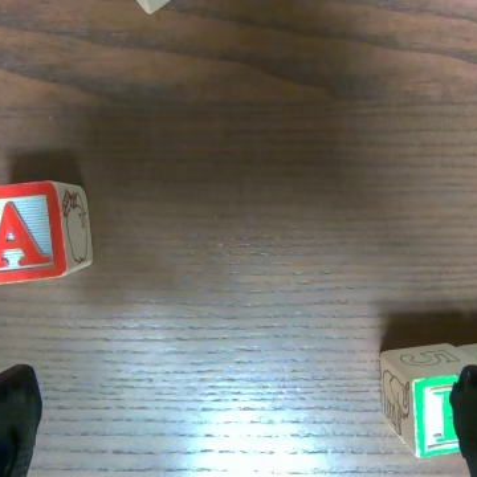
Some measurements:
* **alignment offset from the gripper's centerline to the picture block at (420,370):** 6.3 cm right, then 3.5 cm down
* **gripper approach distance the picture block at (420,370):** 4.4 cm
